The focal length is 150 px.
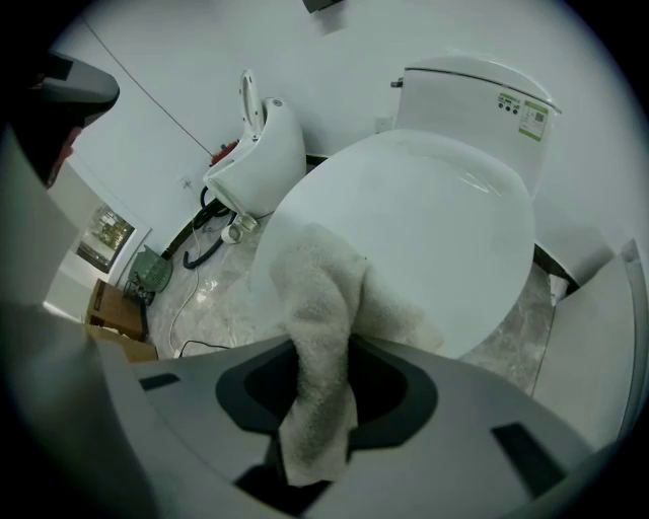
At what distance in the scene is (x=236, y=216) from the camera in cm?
100.1

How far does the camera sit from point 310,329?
0.09 meters

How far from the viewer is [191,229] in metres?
1.12

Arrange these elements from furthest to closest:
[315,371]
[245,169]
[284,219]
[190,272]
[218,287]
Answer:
1. [190,272]
2. [218,287]
3. [245,169]
4. [284,219]
5. [315,371]

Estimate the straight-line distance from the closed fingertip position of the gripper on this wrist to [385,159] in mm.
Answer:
277

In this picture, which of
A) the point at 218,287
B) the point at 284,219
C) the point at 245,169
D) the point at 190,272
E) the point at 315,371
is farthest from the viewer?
the point at 190,272

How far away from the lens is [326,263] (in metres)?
0.10

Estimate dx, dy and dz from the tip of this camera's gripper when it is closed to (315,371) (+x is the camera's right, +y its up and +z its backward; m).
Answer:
(-0.001, -0.014, 0.026)

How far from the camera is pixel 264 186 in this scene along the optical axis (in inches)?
30.61

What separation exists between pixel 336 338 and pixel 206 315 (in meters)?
0.92

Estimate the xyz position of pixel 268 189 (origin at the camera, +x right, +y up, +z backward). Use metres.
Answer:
(-0.355, 0.422, -0.806)

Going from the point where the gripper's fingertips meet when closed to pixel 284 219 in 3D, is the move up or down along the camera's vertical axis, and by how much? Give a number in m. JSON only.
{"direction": "up", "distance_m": 0.113}

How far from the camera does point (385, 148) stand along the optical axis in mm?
240

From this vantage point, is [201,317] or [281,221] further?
[201,317]

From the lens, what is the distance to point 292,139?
692mm

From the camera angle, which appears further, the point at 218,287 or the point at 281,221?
the point at 218,287

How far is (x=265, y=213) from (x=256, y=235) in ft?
0.55

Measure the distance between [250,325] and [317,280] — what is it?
66.1 cm

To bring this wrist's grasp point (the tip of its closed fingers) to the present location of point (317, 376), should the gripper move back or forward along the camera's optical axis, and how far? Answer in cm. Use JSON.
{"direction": "back", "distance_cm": 2.6}

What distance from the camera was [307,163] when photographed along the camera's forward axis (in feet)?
3.99

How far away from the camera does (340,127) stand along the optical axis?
0.74 metres

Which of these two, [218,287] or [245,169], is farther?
[218,287]

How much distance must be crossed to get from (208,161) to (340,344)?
165.6 centimetres

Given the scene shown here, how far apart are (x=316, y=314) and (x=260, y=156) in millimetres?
867

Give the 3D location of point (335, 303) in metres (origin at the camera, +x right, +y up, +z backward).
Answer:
(0.004, -0.026, -0.093)

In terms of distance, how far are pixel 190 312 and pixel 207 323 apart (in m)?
0.20

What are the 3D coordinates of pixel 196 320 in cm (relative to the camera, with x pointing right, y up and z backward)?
(-74.8, -33.5, -66.6)
